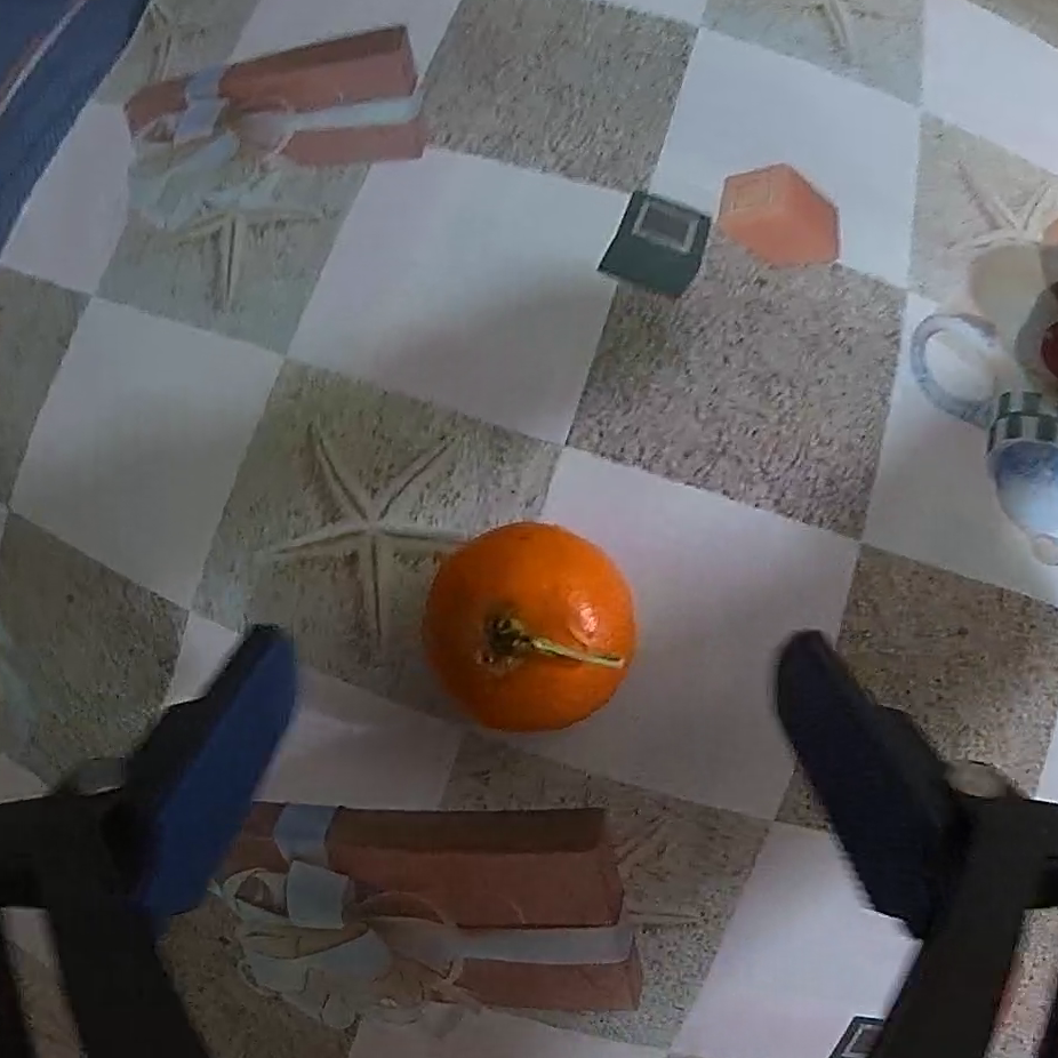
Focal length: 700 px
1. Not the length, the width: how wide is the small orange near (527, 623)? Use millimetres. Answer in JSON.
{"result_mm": 35}
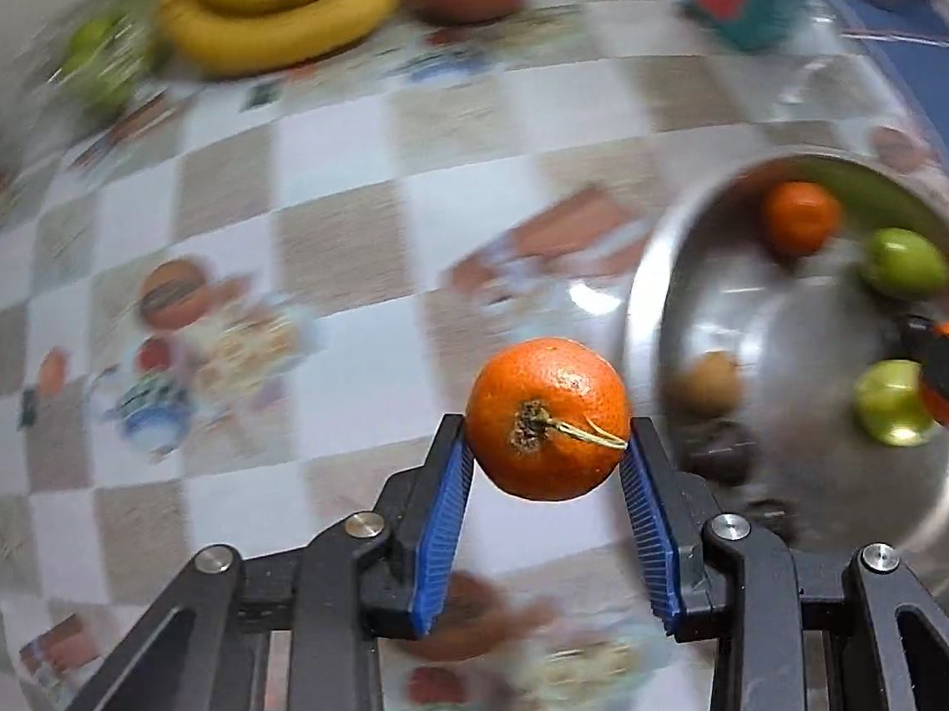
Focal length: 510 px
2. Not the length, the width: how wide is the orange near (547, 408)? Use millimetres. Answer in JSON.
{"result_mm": 33}
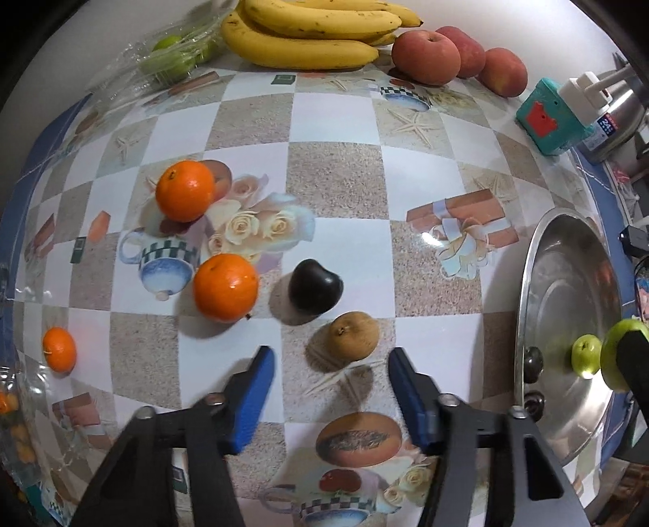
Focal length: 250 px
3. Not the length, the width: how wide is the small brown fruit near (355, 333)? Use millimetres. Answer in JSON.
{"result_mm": 25}
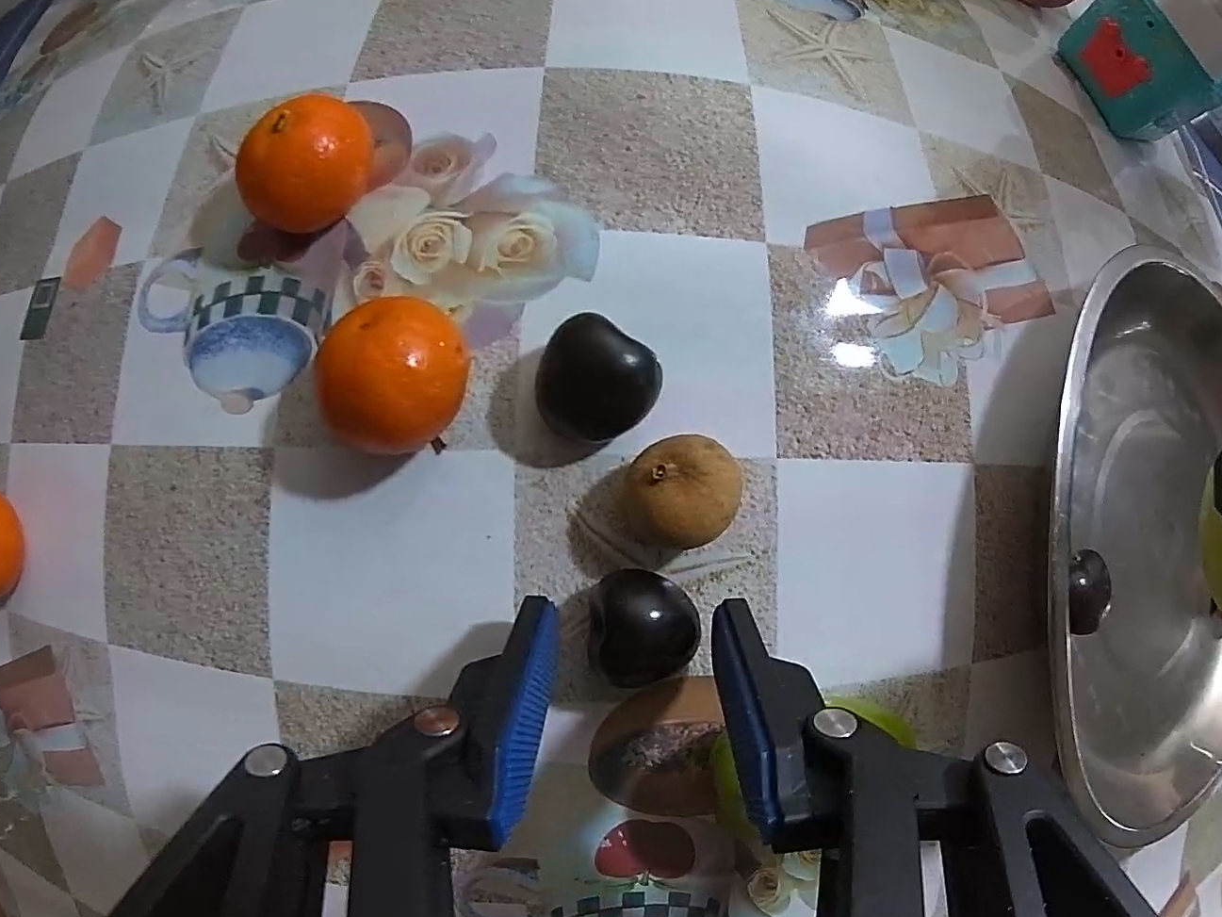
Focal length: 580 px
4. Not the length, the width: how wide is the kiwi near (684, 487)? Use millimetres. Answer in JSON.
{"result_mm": 25}
